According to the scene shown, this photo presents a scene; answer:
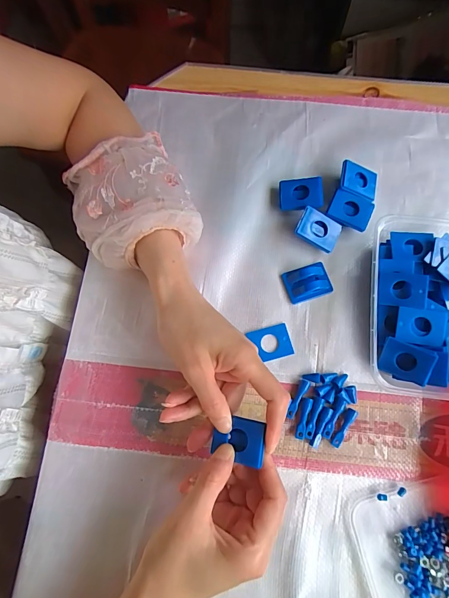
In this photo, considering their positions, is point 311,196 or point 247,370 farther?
point 311,196

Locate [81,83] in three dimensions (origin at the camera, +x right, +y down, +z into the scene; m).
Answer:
(-0.137, -0.207, 0.333)

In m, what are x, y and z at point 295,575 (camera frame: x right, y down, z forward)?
(0.059, 0.230, 0.288)

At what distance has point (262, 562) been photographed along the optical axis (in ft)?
0.78

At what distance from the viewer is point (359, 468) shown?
12.17 inches

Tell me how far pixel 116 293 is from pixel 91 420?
0.404 feet

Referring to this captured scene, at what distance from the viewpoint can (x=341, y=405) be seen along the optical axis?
0.32 meters

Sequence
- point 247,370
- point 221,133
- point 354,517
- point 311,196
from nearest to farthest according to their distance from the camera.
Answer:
1. point 247,370
2. point 354,517
3. point 311,196
4. point 221,133

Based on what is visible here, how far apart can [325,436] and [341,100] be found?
0.38 m

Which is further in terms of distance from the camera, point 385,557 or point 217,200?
point 217,200

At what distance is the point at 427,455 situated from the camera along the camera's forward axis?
0.31 metres

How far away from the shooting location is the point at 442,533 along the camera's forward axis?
0.951 feet

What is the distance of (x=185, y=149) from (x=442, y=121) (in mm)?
303

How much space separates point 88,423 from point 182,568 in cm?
14.6

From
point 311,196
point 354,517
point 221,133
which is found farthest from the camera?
point 221,133

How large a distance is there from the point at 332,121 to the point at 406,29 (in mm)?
846

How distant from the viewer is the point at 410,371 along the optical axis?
12.19 inches

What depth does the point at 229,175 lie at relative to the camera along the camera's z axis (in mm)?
385

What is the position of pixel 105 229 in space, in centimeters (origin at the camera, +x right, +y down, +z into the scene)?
(-10.1, -5.9, 29.3)

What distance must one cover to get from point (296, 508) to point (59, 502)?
0.686ft

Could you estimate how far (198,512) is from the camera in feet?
0.81

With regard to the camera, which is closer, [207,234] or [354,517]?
[354,517]

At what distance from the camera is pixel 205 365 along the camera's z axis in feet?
0.89
